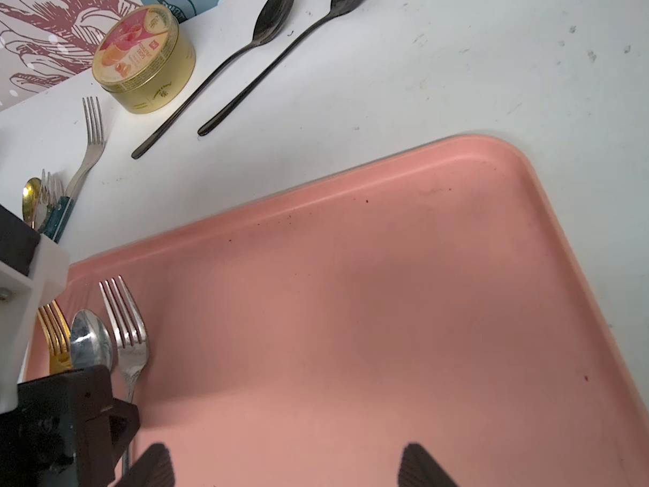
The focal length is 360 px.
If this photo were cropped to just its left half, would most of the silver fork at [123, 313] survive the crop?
Yes

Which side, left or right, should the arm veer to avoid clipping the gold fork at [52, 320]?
Right

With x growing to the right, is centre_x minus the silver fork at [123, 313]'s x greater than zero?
Yes

